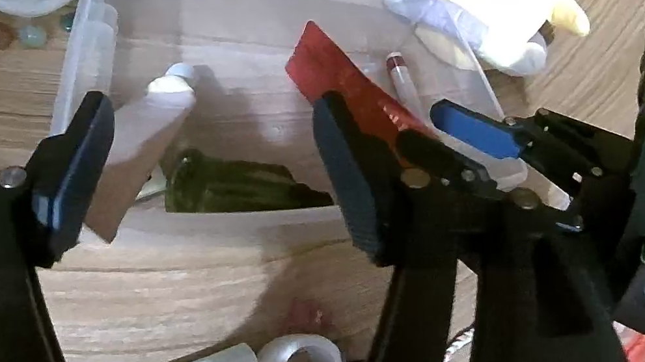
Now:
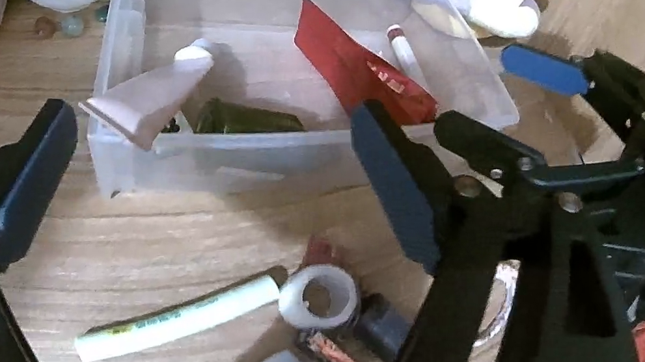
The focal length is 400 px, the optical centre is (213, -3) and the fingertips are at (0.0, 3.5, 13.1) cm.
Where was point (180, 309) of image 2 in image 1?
out of view
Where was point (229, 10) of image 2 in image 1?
[214, 24]
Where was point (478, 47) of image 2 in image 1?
[484, 80]
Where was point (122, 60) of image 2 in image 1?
[88, 80]
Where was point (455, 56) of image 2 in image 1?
[456, 89]
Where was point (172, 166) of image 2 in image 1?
[141, 216]
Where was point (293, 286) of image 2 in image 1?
[273, 356]
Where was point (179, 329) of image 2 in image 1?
out of view
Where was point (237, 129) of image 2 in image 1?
[218, 184]
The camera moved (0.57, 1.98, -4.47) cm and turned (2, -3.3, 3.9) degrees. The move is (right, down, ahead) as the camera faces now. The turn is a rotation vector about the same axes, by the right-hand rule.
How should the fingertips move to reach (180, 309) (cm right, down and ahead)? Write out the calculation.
In image 1: out of view, so can't triangulate
Estimated depth ≈ 15.4 cm
Right of the camera ≈ -1.6 cm
Down from the camera ≈ 15.6 cm
Offset = (right, down, depth) - fingertips = (-1.6, 15.6, 15.4) - (0.0, 3.5, 13.1) = (-1.6, 12.1, 2.3) cm
Is that point where the fingertips would close? no
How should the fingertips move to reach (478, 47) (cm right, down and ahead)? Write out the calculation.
In image 1: (484, 80)
Lens distortion: too large to triangulate
Estimated depth ≈ 24.7 cm
Right of the camera ≈ 19.6 cm
Down from the camera ≈ 3.7 cm
Offset = (right, down, depth) - fingertips = (19.6, 3.7, 24.7) - (0.0, 3.5, 13.1) = (19.6, 0.2, 11.6) cm
Is that point where the fingertips would close? no
